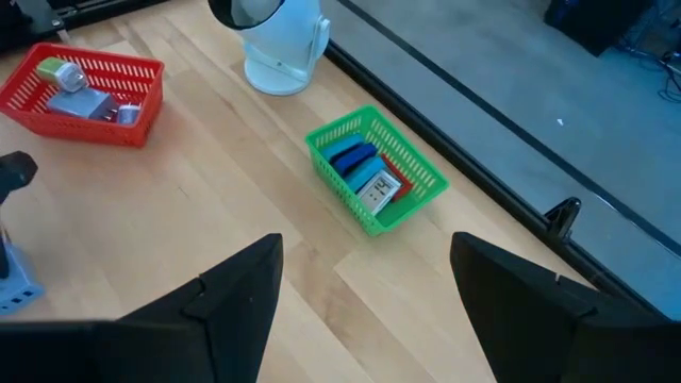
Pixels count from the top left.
Q: How much distance separates the camera from the spot at pixel (x=428, y=259)? Answer in meters.
A: I'd estimate 0.426 m.
Q: Depth estimate for the spot at pixel (x=433, y=216), please. Answer in meters.
A: Somewhere near 0.458 m.
Q: Does the spot at pixel (x=654, y=238) appear deeper in the image than the spot at pixel (x=305, y=240)? True or false?
A: True.
